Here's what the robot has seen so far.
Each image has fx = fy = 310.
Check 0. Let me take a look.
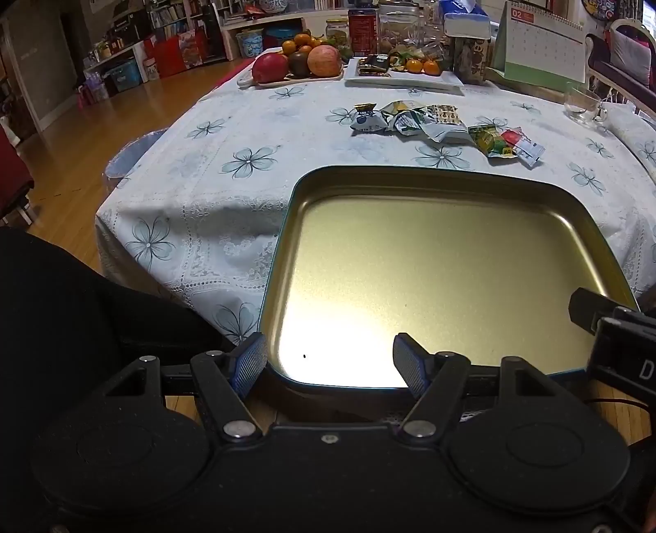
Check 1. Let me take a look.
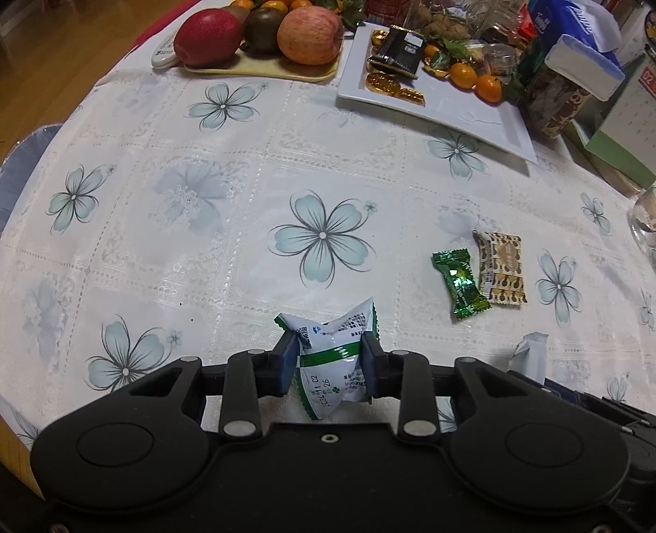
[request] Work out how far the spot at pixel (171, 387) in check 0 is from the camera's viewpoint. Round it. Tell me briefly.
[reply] Roughly 8 cm.
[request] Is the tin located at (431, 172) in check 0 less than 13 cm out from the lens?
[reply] no
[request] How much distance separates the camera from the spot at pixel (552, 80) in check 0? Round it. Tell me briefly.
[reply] Estimated at 50 cm.
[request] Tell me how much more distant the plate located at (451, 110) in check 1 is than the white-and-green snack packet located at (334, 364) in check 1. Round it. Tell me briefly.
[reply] About 17 cm.
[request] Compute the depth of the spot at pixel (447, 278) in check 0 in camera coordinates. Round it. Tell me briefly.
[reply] 24 cm, roughly.
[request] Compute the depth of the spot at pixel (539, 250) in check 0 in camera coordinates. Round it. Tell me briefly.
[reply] It's about 25 cm away.
